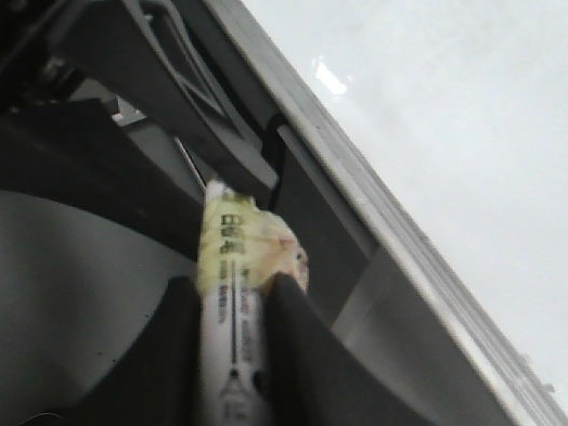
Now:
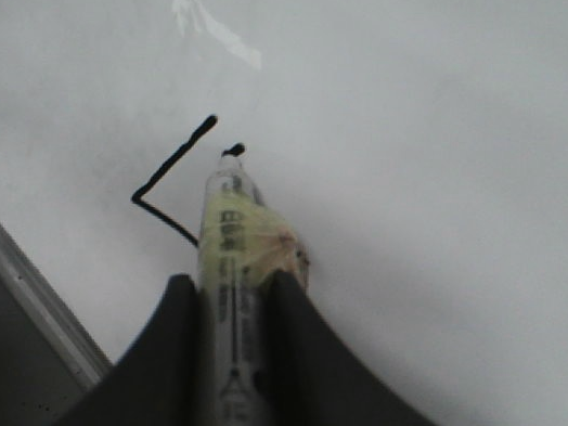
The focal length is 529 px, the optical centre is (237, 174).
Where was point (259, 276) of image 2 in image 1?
moved
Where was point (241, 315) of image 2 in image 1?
moved
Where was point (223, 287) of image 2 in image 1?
moved
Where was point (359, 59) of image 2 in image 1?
out of view
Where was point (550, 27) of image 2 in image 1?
out of view
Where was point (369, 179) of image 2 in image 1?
out of view
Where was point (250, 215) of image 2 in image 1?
moved
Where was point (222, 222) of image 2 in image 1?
moved
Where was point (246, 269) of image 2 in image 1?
moved
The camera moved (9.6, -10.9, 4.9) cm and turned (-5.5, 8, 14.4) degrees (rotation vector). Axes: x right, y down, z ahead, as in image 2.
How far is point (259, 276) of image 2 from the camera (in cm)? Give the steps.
Match in image 1: it moved, so can't triangulate
Estimated depth ~ 10.9 cm
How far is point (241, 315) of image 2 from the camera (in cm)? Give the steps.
Match in image 1: it moved, so can't triangulate
Estimated depth ~ 9.8 cm
